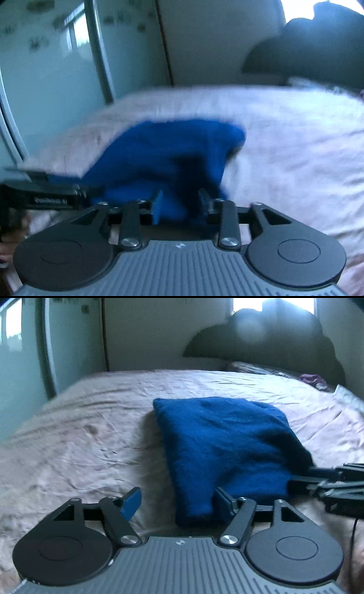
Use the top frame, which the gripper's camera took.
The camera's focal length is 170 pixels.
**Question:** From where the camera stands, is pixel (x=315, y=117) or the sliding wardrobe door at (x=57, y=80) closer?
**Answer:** Pixel (x=315, y=117).

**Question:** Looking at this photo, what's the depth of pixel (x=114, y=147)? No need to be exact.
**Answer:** Approx. 10 inches.

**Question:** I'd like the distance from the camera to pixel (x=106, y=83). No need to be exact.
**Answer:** Approx. 40 inches.

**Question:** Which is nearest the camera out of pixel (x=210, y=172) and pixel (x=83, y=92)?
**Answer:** Pixel (x=210, y=172).

